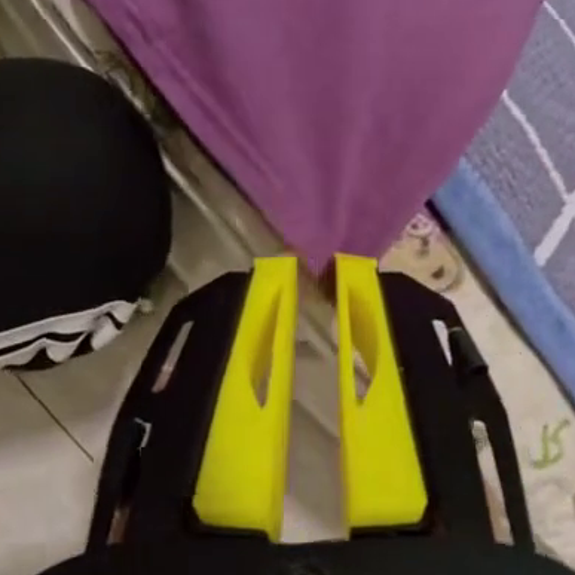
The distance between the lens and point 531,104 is 24.9 cm.
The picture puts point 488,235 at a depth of 22.1 cm.
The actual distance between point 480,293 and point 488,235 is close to 3.4 cm.
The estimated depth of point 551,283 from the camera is 22.9 cm.
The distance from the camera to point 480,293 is 22.6 cm.
